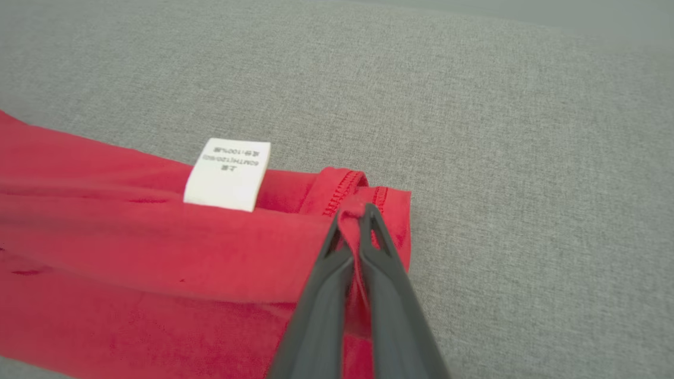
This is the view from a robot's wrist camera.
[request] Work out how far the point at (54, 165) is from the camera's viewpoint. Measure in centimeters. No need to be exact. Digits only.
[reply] 18
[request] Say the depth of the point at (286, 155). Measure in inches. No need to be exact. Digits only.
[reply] 7
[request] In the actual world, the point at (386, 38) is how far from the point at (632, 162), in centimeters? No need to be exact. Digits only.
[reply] 20
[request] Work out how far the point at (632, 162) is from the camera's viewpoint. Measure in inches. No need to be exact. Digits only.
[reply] 7
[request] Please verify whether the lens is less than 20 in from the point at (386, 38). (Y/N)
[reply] Y
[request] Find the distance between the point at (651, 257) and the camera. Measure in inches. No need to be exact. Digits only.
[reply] 6
